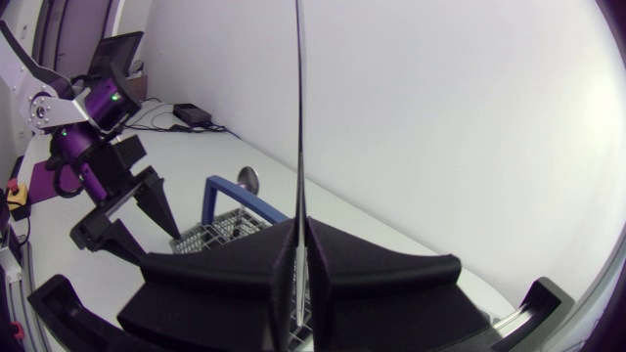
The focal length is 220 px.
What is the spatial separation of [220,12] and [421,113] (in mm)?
1059

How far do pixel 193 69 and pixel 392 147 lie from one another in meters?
1.16

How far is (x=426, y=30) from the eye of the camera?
0.47 meters

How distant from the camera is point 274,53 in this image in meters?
0.77

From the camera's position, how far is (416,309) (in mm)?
34

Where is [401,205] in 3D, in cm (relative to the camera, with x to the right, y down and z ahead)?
(30.1, 12.7, 63.4)

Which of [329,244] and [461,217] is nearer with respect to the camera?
[329,244]

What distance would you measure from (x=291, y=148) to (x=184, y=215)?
1.538 feet

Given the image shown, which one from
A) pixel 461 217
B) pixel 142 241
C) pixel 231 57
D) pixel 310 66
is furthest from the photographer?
pixel 231 57

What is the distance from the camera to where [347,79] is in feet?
2.12

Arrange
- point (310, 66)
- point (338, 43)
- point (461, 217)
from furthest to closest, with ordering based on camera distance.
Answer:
point (310, 66) → point (338, 43) → point (461, 217)

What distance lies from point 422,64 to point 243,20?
77.6cm

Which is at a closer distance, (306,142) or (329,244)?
(329,244)

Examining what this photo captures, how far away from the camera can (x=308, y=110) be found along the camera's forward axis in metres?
0.75

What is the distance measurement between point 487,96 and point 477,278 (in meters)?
0.55

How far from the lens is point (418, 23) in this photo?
1.572ft

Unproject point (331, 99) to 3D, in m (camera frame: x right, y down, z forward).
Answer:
(0.087, -0.212, 0.693)

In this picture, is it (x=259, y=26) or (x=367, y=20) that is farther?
(x=259, y=26)

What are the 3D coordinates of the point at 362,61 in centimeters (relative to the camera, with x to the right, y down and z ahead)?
(17.6, -31.3, 60.5)

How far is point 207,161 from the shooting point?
2.341 ft

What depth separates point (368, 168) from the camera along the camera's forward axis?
0.67 m

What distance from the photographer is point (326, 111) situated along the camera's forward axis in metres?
0.71

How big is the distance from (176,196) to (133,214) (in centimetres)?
13.5
